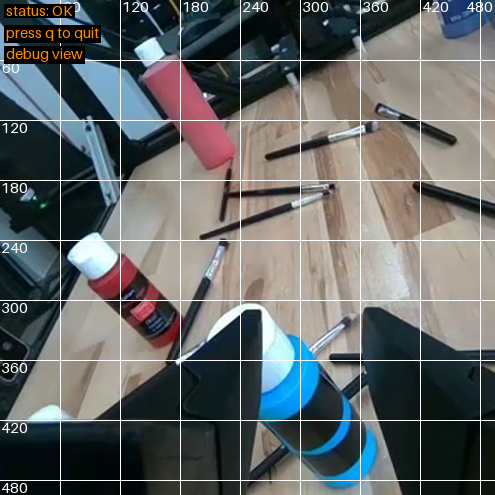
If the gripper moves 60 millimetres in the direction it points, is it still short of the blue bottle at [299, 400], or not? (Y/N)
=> N
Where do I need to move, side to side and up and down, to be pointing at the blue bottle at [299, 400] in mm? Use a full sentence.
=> Before approaching the blue bottle at [299, 400], the arm must first move 2 millimetres left and 58 millimetres down.
